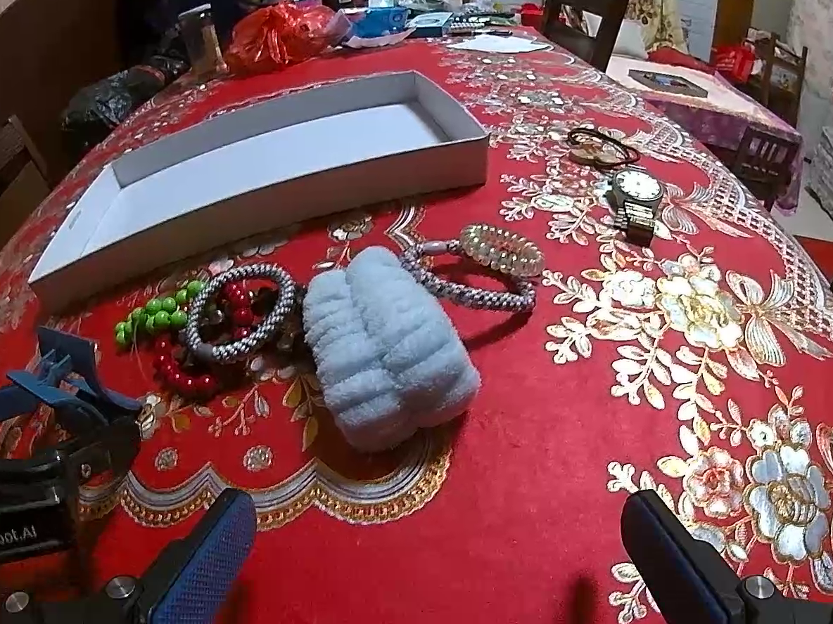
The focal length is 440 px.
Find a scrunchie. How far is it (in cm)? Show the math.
Position in the image: (386, 348)
Endpoints: (319, 384), (445, 313)
Size in pixels = √((445 - 319)² + (384 - 313)²) = 145 px
Actual size ≈ 4.8 cm
Depth = focal length · actual size / size in pixels = 440 · 4.8 / 145 = 14.6 cm
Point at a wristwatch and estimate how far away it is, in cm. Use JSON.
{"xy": [637, 198], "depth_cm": 23.2}
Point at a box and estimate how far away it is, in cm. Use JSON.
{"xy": [259, 202], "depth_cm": 22.9}
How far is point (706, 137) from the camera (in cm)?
139.8
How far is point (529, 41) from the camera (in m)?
0.614
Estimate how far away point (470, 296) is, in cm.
17.0
